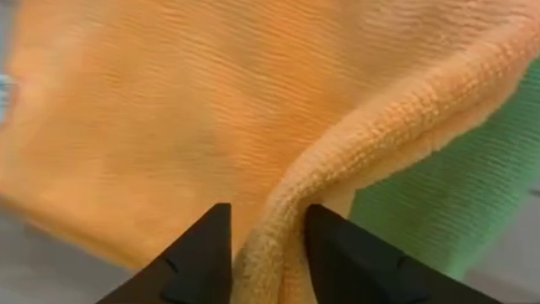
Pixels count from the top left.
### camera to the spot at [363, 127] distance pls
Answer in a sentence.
Measured from the camera, the spot at [363, 127] is 111 mm away.

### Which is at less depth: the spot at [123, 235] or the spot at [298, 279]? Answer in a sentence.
Between the spot at [123, 235] and the spot at [298, 279], the lens is nearest to the spot at [298, 279].

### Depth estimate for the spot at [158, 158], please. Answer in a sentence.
The camera is separated from the spot at [158, 158] by 161 mm.

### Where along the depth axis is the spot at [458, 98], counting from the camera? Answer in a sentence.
From the viewpoint of this photo, the spot at [458, 98] is 114 mm away.

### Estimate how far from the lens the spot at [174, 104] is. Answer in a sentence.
The spot at [174, 104] lies at roughly 158 mm from the camera.

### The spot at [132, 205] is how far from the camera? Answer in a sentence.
The spot at [132, 205] appears at a camera distance of 162 mm.

